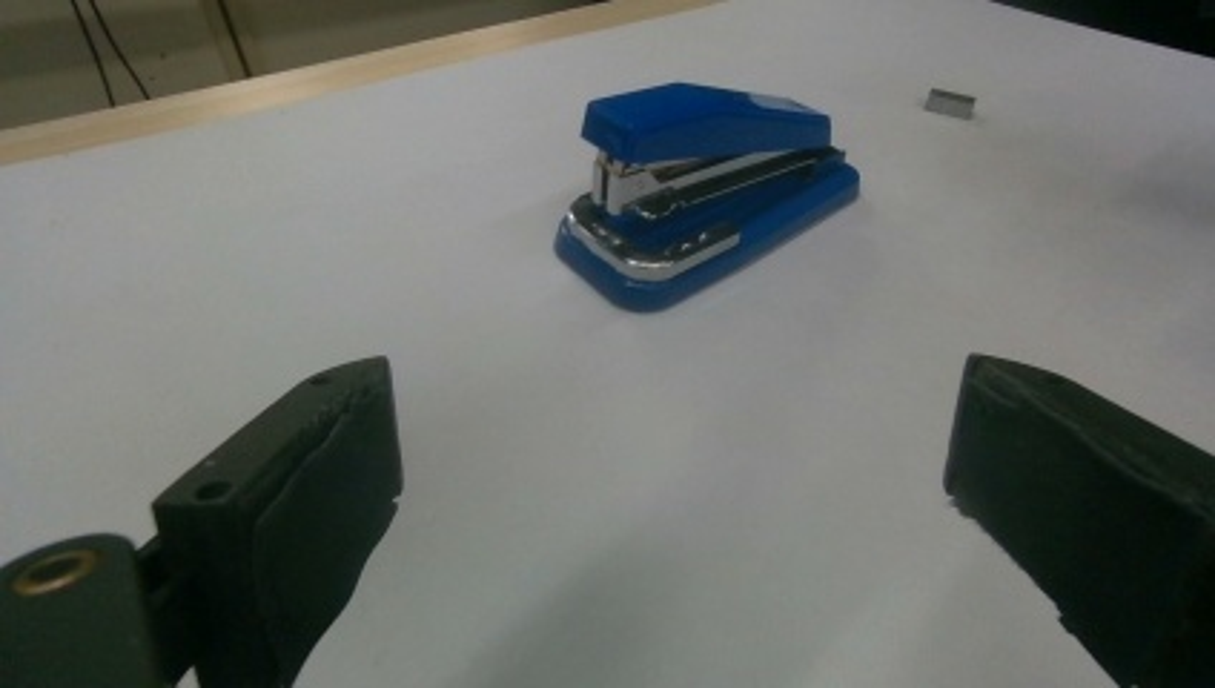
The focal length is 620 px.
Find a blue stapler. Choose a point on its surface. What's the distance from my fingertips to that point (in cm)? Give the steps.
Where the fingertips would meet: pixel (660, 385), depth ~ 11.4 cm
Blue stapler: pixel (723, 173), depth ~ 23.1 cm
Forward = object depth - fingertip depth = 23.1 - 11.4 = 11.7 cm
Right of the fingertips ~ 3.3 cm
Down from the fingertips ~ -7.1 cm
Total distance = sqrt(forward**2 + right**2 + down**2) = sqrt(11.7**2 + 3.3**2 + (-7.1)**2) = 14.1 cm
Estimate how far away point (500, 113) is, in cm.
31.9
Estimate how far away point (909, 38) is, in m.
0.42
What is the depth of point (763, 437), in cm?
18.0
